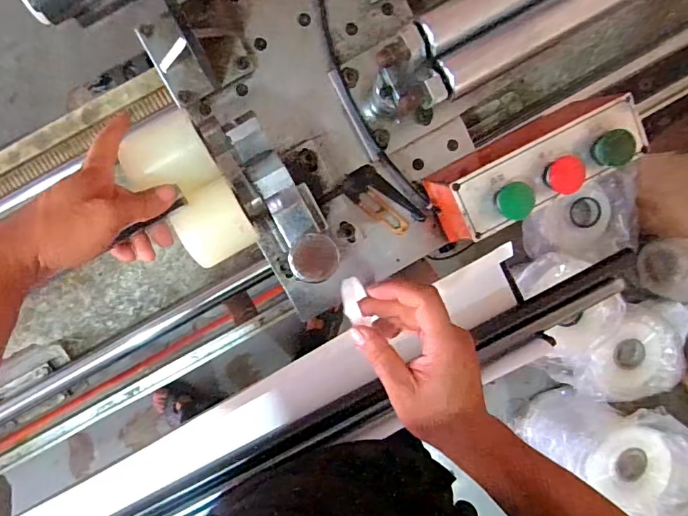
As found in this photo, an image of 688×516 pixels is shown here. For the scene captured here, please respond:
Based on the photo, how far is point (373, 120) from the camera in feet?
1.87

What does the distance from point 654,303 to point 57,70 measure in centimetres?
200.4

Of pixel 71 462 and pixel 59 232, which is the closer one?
pixel 59 232

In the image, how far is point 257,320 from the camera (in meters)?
0.70

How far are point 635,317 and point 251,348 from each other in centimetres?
114.3

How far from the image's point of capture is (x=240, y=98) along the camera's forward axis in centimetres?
56.1

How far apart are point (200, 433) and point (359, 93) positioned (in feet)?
1.65

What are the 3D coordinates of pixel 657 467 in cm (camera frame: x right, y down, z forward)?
(86.5, 58.3, 129.8)

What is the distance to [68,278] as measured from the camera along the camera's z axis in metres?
0.62

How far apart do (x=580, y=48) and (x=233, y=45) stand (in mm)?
499

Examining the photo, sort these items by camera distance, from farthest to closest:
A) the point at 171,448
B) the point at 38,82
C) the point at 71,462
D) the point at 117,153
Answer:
the point at 71,462 → the point at 38,82 → the point at 171,448 → the point at 117,153

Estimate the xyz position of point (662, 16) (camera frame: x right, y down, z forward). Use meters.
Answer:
(0.468, -0.356, 0.706)

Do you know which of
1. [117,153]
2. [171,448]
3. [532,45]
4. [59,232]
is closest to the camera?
[59,232]

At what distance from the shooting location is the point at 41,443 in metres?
0.67

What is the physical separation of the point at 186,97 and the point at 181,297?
11.32 inches

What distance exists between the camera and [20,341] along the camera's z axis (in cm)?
62.6

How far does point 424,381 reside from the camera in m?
0.34

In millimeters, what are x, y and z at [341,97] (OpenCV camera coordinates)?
(-6, -195, 559)

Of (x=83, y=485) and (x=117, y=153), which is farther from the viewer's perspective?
(x=83, y=485)

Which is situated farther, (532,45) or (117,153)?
(532,45)

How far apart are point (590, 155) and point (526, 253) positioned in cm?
102.0

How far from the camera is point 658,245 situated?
1494 mm

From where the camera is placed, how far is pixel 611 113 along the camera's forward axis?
52.6 cm
